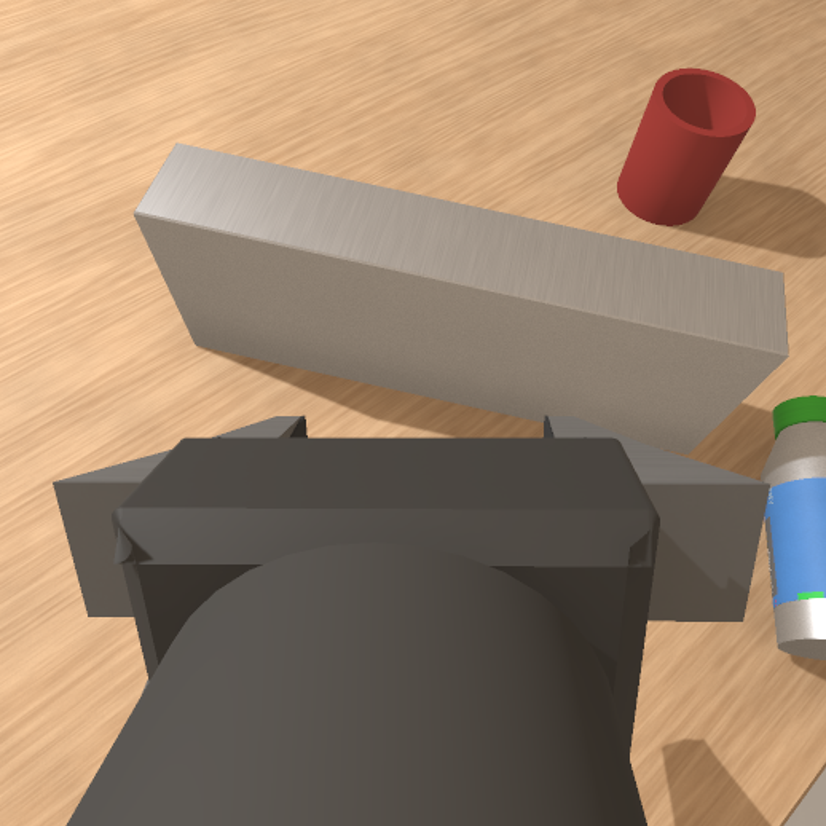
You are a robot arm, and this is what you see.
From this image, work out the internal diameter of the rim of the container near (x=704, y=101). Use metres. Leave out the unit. 0.05
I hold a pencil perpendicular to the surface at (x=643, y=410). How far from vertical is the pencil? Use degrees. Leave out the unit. 90
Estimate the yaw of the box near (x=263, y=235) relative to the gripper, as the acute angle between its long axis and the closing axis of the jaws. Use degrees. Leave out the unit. 11
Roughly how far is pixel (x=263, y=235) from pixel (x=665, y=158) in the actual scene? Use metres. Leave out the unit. 0.23
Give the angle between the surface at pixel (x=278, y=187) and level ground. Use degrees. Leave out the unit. 0
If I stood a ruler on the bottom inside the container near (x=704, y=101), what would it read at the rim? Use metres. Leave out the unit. 0.06
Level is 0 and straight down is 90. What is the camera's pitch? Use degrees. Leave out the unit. 63
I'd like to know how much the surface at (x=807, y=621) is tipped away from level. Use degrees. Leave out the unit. 59
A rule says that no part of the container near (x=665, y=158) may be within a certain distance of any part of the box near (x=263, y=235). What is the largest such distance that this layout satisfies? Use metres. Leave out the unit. 0.11
